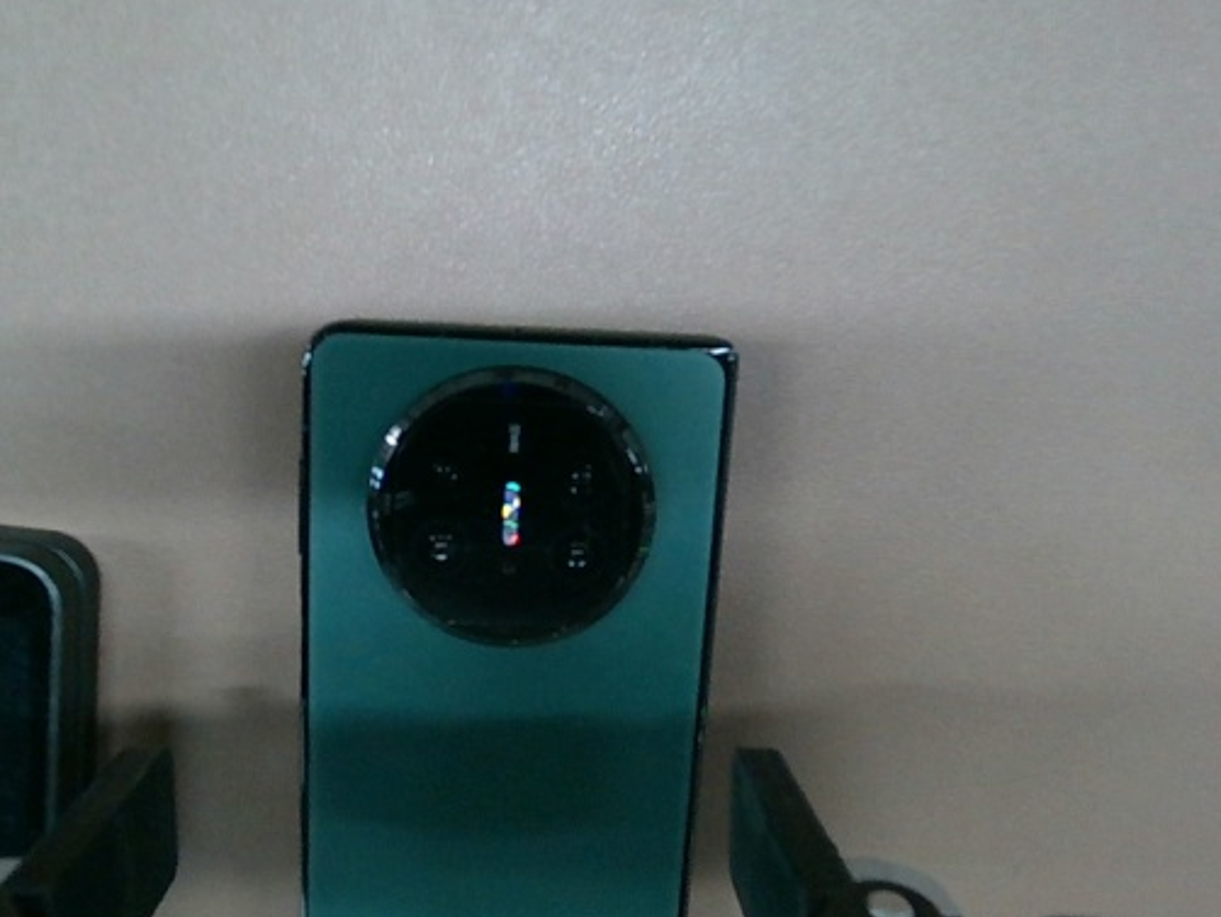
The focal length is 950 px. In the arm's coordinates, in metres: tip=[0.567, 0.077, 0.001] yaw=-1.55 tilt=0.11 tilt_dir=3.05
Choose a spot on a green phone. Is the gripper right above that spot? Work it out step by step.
Green phone: pixel (514, 648)
Spot straight below the gripper: (454, 770)
Gap right in the picture ≈ 0.012 m
Gap up in the picture ≈ 0.025 m
Picture right, in the arm's axes = (cos(yaw), sin(yaw)) = (cos(-1.55), sin(-1.55)) = (0.021, -1.000)
Picture up, in the arm's axes = (-sin(yaw), cos(yaw)) = (1.000, 0.021)
Move = gap right × picture right + gap up × picture up = 0.012 × (0.021, -1.000) + 0.025 × (1.000, 0.021) = (0.025, -0.011) m
Goal = tip + move = (0.567, 0.077) + (0.025, -0.011) = (0.592, 0.066) m
Distance to move = √(0.025² + (-0.011)²) = 0.027 m
Lined up (within 0.02 m)? 0.027 ≥ 0.02, so no
